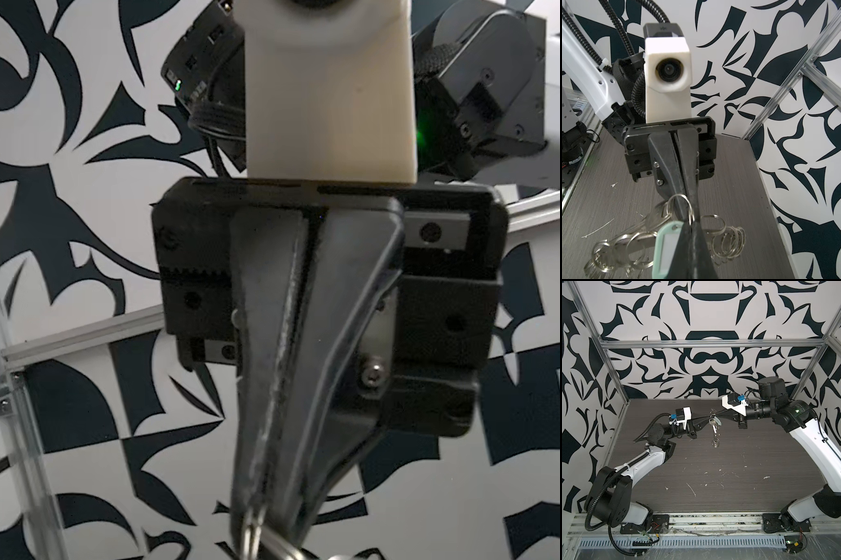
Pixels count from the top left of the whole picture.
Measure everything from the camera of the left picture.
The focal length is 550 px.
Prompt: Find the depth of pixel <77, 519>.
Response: 79.4 cm

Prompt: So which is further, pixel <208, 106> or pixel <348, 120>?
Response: pixel <208, 106>

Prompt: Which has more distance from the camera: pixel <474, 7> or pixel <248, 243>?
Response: pixel <474, 7>

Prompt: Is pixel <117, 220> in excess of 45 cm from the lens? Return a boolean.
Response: true

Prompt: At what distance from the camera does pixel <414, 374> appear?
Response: 16.4 cm

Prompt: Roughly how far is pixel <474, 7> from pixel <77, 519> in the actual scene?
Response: 80.7 cm

